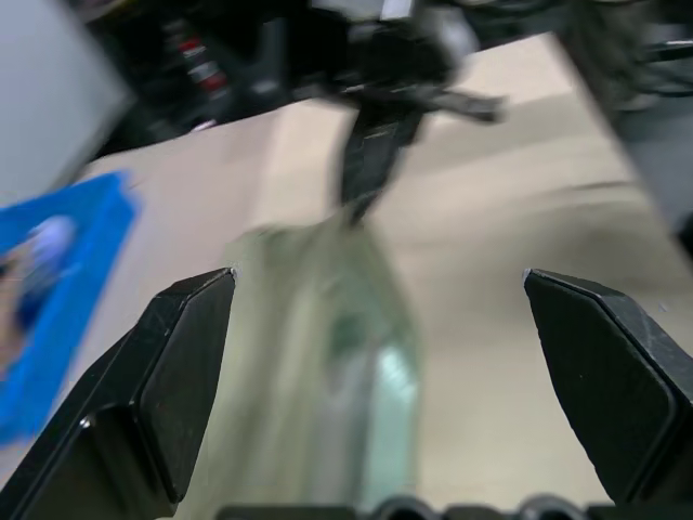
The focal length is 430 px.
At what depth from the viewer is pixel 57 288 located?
0.45 m

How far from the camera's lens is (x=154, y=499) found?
0.07 metres

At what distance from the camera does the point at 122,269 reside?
0.53 meters

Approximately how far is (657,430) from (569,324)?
28mm

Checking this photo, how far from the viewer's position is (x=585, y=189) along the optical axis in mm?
380

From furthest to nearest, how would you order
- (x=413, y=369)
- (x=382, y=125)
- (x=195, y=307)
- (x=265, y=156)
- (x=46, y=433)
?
(x=265, y=156) > (x=413, y=369) > (x=382, y=125) > (x=195, y=307) > (x=46, y=433)

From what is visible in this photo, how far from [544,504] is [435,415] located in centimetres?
25.5

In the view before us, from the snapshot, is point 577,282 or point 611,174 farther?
point 611,174

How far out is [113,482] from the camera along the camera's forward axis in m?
0.06

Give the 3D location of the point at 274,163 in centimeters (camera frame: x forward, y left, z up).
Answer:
(57.4, 9.8, 13.5)

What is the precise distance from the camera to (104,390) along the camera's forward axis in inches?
2.37

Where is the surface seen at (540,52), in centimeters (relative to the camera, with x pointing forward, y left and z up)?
(54.4, -24.9, 27.2)

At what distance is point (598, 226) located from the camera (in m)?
0.35

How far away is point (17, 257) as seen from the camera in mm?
544

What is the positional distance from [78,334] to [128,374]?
0.48 meters

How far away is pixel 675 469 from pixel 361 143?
0.19 metres

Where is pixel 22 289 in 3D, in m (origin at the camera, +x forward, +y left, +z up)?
(0.487, 0.375, -0.031)

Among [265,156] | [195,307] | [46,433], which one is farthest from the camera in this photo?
[265,156]

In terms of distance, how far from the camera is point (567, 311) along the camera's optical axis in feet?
0.28

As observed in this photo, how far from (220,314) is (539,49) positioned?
60.6 cm

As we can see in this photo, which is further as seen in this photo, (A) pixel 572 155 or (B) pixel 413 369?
(A) pixel 572 155

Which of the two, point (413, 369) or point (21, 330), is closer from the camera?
point (413, 369)
